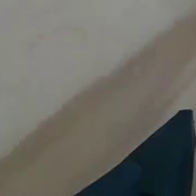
[INFO] lens-to-point at (46, 154) distance: 0.10 meters
[INFO] range to the point at (150, 119): 0.10 meters
[INFO] the point at (18, 171) z-depth: 0.10 meters
[INFO] the point at (29, 42) depth value: 0.11 meters
[INFO] viewer distance to the point at (136, 105): 0.10 meters
